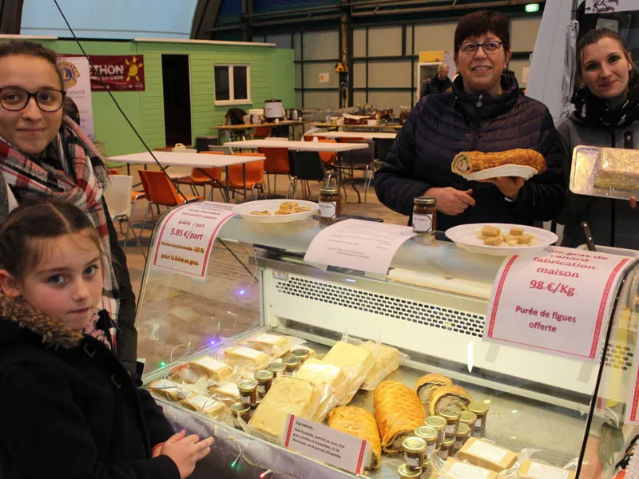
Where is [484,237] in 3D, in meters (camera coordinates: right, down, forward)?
(0.42, -0.01, 1.48)

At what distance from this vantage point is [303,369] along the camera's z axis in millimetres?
1856

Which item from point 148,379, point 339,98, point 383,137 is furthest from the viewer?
point 339,98

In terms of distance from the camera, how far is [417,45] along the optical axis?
15.8 m

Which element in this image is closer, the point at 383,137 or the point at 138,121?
the point at 383,137

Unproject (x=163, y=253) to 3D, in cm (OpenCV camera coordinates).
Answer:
(-51, 5, 193)

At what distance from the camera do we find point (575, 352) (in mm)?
1221

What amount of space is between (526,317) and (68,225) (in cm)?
100

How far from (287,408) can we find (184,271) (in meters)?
0.55

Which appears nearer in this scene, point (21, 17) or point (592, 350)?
point (592, 350)

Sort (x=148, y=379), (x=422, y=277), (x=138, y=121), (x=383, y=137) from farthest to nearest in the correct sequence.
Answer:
(x=138, y=121), (x=383, y=137), (x=148, y=379), (x=422, y=277)

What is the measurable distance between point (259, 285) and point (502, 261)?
42.4 inches

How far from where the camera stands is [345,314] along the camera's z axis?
2016 mm

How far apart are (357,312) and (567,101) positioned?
110 inches

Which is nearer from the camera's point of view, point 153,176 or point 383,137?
point 153,176

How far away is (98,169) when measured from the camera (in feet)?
5.96

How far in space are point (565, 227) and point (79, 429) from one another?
195cm

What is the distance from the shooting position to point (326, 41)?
1759 centimetres

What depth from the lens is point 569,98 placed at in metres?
3.95

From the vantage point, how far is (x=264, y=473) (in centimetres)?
149

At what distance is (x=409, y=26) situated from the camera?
15.9m

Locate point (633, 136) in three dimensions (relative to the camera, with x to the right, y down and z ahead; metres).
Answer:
(1.15, -0.38, 2.15)

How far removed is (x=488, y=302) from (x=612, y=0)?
10.6 feet
